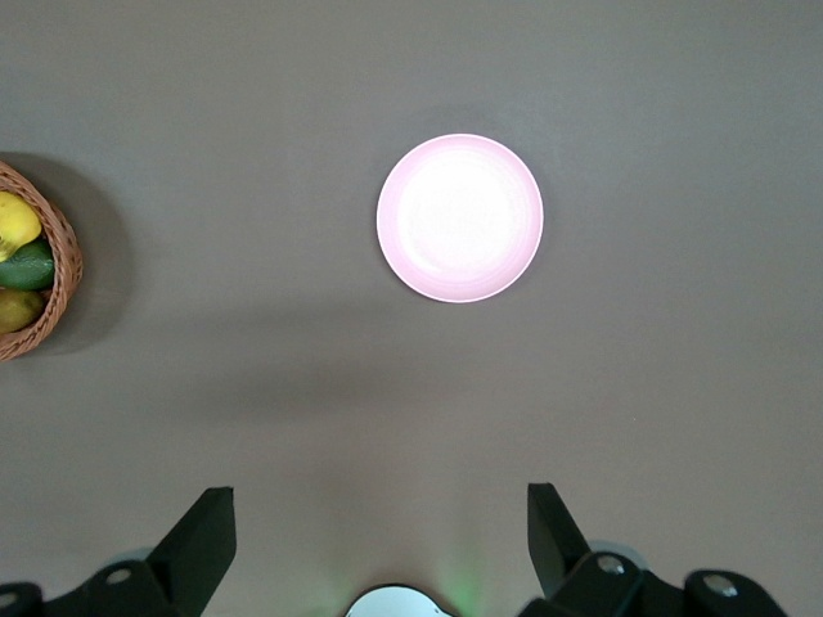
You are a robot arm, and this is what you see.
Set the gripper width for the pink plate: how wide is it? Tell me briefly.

About 0.198 m across.

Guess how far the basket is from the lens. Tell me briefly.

Around 0.541 m.

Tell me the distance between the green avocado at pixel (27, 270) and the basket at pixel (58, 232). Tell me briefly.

It comes to 0.056 m.

